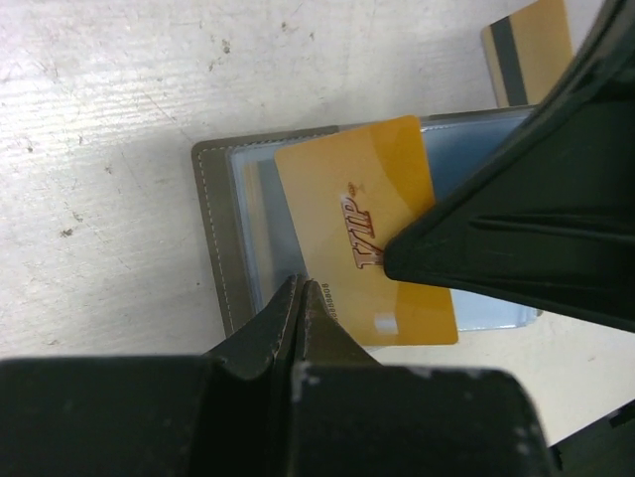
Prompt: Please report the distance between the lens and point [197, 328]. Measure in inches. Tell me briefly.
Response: The depth of point [197, 328] is 6.2 inches.

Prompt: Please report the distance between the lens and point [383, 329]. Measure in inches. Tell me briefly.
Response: The depth of point [383, 329] is 5.9 inches.

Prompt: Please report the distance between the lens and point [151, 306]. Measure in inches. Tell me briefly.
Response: The depth of point [151, 306] is 5.8 inches.

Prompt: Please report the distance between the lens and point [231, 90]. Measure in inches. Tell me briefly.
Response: The depth of point [231, 90] is 5.6 inches.

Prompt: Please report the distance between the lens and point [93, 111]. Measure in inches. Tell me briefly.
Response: The depth of point [93, 111] is 5.0 inches.

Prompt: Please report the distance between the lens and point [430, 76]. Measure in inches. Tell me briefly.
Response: The depth of point [430, 76] is 6.8 inches.

